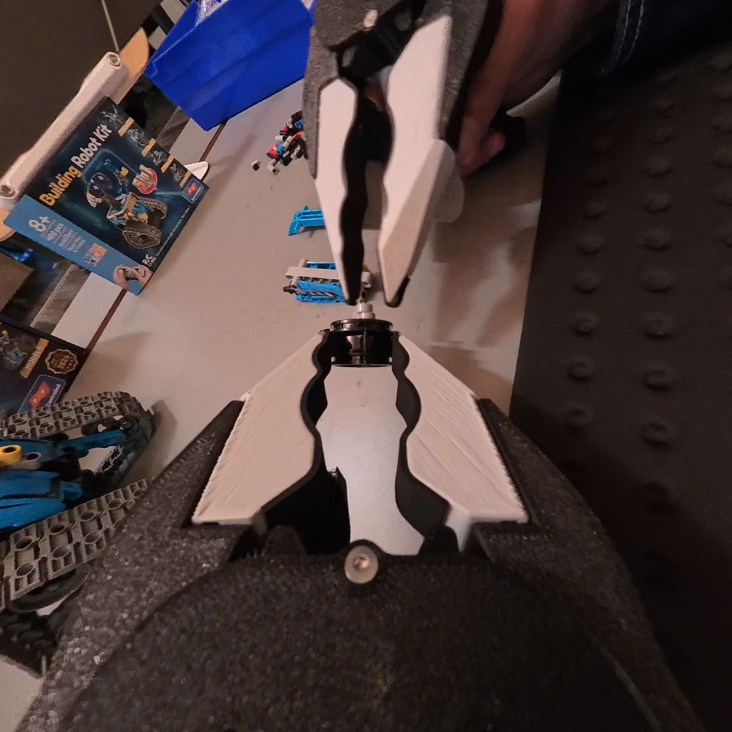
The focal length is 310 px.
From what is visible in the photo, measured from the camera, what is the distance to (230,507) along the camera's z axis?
6.4 centimetres

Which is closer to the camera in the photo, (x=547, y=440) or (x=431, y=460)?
(x=431, y=460)

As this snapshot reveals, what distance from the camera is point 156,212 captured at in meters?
0.403

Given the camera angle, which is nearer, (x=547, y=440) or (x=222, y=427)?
(x=222, y=427)

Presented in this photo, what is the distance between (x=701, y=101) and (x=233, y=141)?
0.535 meters

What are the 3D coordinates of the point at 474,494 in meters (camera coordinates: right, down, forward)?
(0.024, 0.028, 0.067)

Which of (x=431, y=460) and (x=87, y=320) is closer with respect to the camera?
(x=431, y=460)

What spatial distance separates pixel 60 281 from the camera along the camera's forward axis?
304.0 centimetres

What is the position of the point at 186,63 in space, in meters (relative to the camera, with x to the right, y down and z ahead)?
(-0.262, -0.441, 0.448)

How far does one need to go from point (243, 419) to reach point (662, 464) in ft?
0.458

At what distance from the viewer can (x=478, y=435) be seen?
0.269ft

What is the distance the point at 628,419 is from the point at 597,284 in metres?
0.062

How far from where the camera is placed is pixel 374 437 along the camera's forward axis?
180 millimetres

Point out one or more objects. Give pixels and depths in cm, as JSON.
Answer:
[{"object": "grey table", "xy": [221, 339], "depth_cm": 28.4}, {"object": "kit box", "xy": [106, 198], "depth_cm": 36.5}, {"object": "small black wheel", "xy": [360, 350], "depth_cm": 13.3}, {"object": "blue bin", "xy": [233, 59], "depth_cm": 43.5}, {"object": "dark studded strip", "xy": [633, 356], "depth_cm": 12.2}]

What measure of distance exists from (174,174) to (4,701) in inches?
21.08

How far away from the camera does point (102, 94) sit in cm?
34.6

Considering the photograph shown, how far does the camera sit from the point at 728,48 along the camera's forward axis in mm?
154

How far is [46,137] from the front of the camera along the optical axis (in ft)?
1.050
